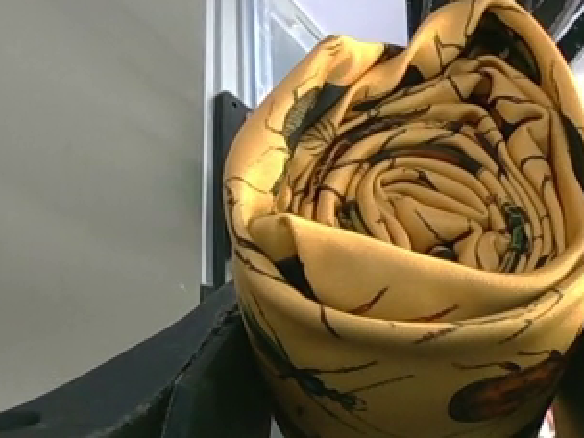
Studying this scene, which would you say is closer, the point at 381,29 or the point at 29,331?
the point at 29,331

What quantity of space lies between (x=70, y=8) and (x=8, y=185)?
15.4 centimetres

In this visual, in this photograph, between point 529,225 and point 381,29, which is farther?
point 381,29

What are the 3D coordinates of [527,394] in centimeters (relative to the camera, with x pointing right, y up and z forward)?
(2.6, -1.9, 8.1)

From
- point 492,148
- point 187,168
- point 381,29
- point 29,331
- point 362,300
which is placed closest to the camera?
point 362,300

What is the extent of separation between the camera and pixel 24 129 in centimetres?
43.5

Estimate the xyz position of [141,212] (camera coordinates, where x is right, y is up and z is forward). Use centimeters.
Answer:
(-9.3, 0.5, 49.3)

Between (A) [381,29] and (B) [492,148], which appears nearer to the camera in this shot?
(B) [492,148]

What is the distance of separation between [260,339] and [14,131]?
1.181 ft

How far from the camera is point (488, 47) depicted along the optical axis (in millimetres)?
123

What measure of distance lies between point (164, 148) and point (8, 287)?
17.7 centimetres

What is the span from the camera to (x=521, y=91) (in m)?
0.117

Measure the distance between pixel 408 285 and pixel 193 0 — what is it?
1.951 ft

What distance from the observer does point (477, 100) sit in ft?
0.399

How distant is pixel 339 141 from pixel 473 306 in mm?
39

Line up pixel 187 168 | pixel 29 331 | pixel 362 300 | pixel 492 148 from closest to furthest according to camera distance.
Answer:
pixel 362 300, pixel 492 148, pixel 29 331, pixel 187 168

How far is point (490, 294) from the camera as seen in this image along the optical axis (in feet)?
0.304

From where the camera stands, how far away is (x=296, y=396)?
0.085 meters

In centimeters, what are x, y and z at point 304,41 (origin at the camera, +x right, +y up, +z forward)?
(1.5, 19.5, 82.3)

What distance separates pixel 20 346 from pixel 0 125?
0.394 ft

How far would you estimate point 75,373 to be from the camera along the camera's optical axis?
0.403m

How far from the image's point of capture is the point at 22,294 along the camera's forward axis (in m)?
0.393

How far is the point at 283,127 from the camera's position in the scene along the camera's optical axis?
11.4 centimetres
